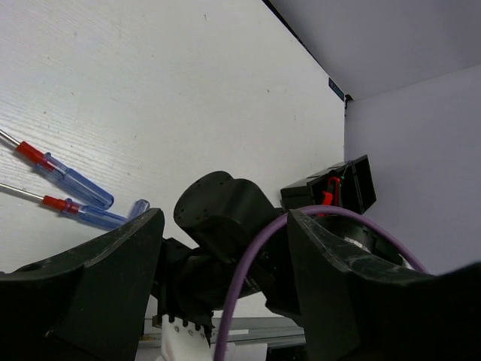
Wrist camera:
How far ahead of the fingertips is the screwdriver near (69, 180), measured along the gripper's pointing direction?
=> 136 millimetres
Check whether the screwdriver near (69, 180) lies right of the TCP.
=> No
